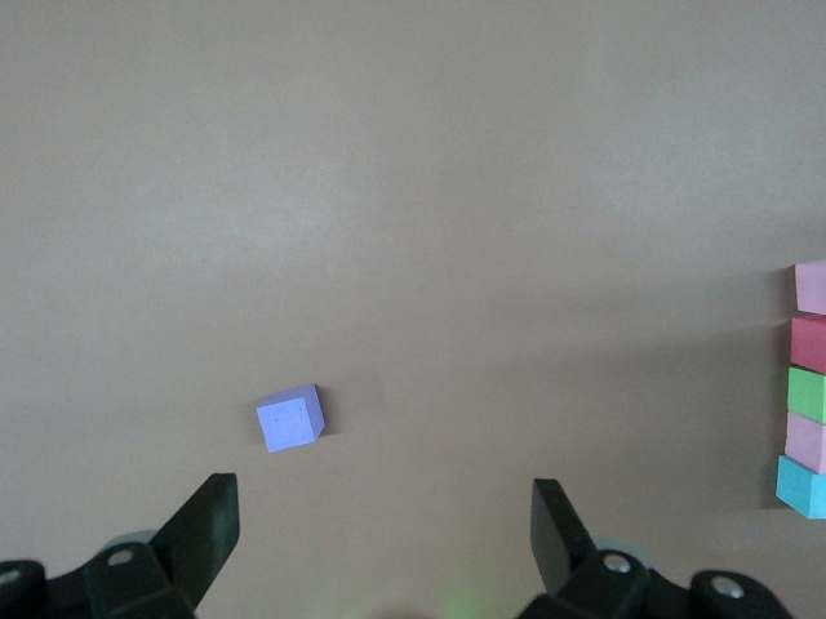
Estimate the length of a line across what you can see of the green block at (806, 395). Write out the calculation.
True span ≈ 5.7 cm
Edge pixels: (806, 370), (806, 415)
Span in pixels = 415 - 370 = 45 px
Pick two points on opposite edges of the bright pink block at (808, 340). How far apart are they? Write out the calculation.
True span ≈ 6.5 cm
Edge pixels: (808, 316), (808, 368)
Span in pixels = 368 - 316 = 52 px
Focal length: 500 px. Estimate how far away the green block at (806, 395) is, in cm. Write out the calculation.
Depth = focal length × true span / span in pixels = 500 × 5.7 / 45 = 63.3 cm
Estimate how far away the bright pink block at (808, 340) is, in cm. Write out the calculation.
Depth = focal length × true span / span in pixels = 500 × 6.5 / 52 = 62.5 cm
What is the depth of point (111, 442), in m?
0.688
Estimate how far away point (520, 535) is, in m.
0.693
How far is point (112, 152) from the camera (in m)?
0.631
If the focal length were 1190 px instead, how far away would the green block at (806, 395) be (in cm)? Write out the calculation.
Depth = focal length × true span / span in pixels = 1190 × 5.7 / 45 = 150.7 cm
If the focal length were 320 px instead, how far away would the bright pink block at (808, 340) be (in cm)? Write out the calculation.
Depth = focal length × true span / span in pixels = 320 × 6.5 / 52 = 40.0 cm
